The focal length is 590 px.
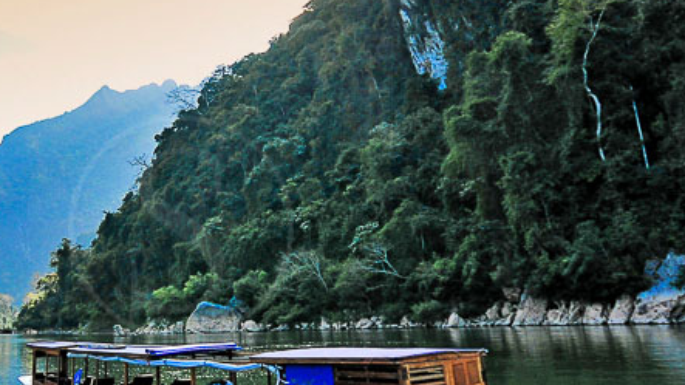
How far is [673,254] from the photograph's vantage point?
3946 cm

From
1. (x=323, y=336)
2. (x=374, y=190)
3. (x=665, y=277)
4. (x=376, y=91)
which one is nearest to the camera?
(x=665, y=277)

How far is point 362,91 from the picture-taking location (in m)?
74.6

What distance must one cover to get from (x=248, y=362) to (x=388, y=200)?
4720cm

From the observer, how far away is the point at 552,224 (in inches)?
1710

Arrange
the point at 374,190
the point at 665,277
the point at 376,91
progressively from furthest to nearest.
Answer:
the point at 376,91 → the point at 374,190 → the point at 665,277

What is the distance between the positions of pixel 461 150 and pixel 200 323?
1342 inches

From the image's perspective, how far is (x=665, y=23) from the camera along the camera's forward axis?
1707 inches

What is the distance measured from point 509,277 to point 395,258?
11.0 metres

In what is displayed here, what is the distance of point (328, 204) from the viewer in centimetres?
6543

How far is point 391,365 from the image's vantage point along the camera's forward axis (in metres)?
9.67

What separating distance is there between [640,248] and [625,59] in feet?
40.3

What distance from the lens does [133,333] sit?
73724mm

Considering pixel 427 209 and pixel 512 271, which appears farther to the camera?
pixel 427 209

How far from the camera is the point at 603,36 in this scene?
147 feet

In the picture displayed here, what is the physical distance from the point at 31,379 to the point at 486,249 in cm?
3510

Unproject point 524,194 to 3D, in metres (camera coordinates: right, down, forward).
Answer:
(11.31, 0.31, 44.85)

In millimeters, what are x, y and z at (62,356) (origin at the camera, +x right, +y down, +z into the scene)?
(-8853, 5234, 17020)

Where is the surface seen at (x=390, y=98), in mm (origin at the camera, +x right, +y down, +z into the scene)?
(4256, -10410, 71674)

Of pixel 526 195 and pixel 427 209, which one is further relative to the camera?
pixel 427 209

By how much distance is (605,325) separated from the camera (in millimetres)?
39968

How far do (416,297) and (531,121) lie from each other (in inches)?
620

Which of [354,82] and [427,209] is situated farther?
[354,82]
